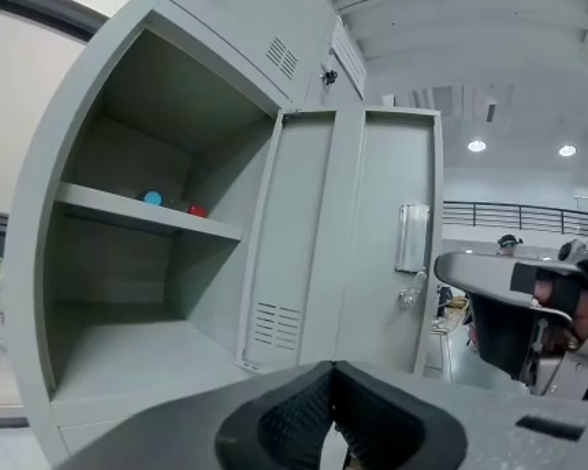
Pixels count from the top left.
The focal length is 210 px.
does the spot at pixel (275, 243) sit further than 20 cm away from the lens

yes

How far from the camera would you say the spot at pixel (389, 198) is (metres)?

about 0.260 m

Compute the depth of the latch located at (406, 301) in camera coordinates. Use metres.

about 0.221 m

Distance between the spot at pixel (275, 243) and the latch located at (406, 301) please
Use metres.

about 0.200 m

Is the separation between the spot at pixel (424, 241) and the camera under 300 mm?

yes

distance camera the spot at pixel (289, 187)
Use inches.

about 12.6 in

